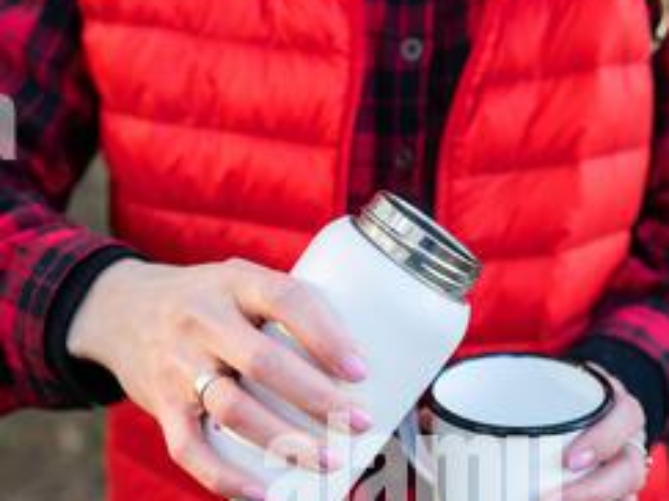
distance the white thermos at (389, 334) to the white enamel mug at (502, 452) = 0.103 metres
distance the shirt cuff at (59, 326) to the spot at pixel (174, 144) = 0.126 metres
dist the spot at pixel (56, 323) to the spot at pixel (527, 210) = 0.263 metres
